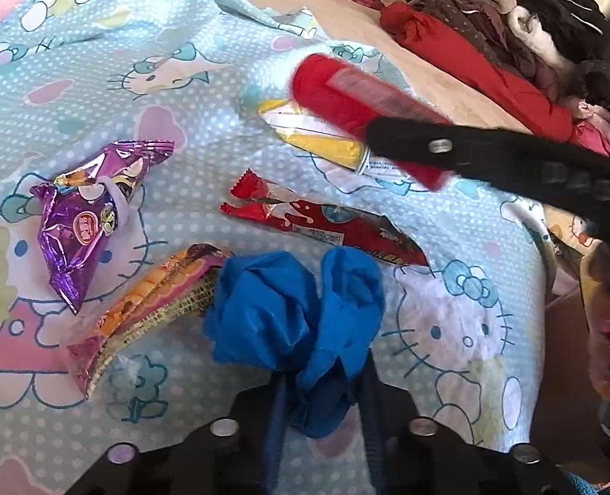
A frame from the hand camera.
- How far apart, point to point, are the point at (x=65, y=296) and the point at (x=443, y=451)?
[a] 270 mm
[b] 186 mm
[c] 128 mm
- c
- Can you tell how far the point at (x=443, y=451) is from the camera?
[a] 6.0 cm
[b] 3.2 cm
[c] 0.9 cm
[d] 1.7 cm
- a
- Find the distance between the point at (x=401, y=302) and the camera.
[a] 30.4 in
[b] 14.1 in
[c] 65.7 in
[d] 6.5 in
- d
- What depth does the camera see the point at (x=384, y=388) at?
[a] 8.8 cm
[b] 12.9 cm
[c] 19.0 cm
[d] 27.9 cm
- a
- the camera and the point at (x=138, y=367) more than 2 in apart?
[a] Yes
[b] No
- a
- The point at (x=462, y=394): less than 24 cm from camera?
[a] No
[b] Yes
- b
